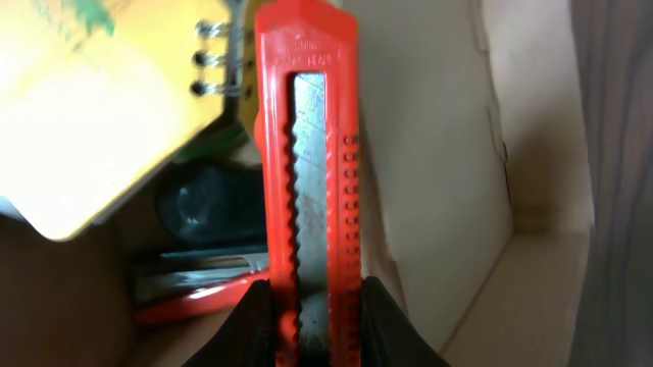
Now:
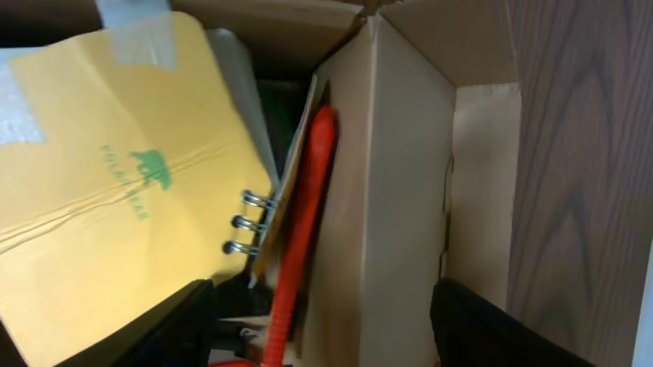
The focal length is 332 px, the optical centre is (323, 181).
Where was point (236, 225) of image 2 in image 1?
[201, 62]
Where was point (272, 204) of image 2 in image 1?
[235, 31]
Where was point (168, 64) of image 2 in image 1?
out of view
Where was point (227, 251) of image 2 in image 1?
[197, 93]
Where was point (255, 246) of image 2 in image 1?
[232, 84]
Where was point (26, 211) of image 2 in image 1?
out of view
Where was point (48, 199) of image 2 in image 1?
out of view
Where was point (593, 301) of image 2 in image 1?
out of view
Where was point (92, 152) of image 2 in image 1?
[21, 6]
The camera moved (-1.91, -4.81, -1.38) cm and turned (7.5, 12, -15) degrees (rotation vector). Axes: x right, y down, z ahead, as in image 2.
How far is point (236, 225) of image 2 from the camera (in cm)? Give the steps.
In image 1: (201, 62)
Lens distortion: small
Corrected for the turn = (201, 62) rotated by (-7.5, -12, 15) degrees = (156, 62)
Disparity in y = 62 - 225 = -163 px
Pixels from centre = 62 - 181 = -119 px
Depth = (focal length * move down - pixels from centre * move ahead) / disparity = (332 * (-4.81) - (-119) * (-1.38)) / (-163) = (-1596.92 - 164.22) / (-163) = -1761.14 / (-163) = 10.8 cm
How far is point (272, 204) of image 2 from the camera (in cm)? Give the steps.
In image 1: (235, 31)
Lens distortion: small
Corrected for the turn = (235, 31) rotated by (-7.5, -12, 15) degrees = (201, 46)
Disparity in y = 46 - 204 = -158 px
Pixels from centre = 46 - 181 = -135 px
Depth = (focal length * move down - pixels from centre * move ahead) / disparity = (332 * (-4.81) - (-135) * (-1.38)) / (-158) = (-1596.92 - 186.3) / (-158) = -1783.22 / (-158) = 11.3 cm
